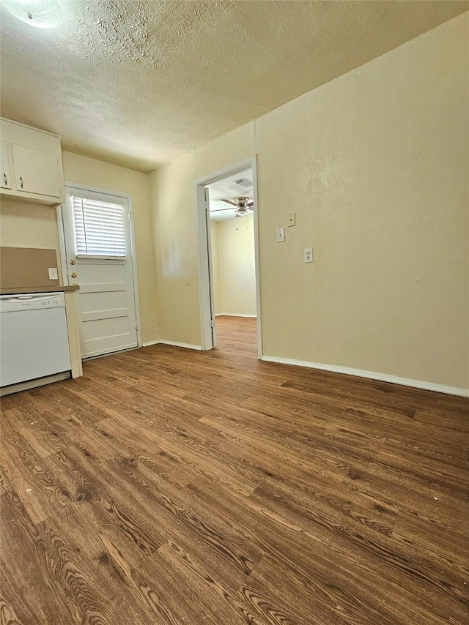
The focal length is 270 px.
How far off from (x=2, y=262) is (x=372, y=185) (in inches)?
138

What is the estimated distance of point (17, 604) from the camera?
764 mm

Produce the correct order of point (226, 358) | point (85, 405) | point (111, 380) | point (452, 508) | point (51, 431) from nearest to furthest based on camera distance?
point (452, 508) < point (51, 431) < point (85, 405) < point (111, 380) < point (226, 358)

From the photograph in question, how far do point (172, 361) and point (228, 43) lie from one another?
281cm

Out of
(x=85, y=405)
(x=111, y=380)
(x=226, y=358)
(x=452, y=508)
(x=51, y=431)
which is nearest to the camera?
(x=452, y=508)

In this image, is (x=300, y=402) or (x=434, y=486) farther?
(x=300, y=402)

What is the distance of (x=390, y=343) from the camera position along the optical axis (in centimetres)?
220

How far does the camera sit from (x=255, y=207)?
112 inches

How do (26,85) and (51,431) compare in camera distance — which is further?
(26,85)

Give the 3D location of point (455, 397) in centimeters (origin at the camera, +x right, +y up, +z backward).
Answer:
(155, -60, -191)

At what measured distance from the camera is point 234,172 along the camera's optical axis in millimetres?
3057

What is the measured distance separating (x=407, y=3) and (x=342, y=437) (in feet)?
8.44

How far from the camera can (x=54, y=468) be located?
53.6 inches

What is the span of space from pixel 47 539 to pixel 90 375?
2.03m

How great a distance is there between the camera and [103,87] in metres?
2.24

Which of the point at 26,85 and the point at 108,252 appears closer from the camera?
the point at 26,85

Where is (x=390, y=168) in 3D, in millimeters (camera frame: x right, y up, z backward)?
(1181, 1092, -2070)

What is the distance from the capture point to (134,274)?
13.0 feet

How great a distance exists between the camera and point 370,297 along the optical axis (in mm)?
2258

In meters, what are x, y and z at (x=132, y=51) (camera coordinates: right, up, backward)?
(-0.71, 1.82, -1.90)

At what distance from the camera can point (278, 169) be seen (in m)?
2.67

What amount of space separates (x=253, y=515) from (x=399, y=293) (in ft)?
6.12

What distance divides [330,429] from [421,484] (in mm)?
503
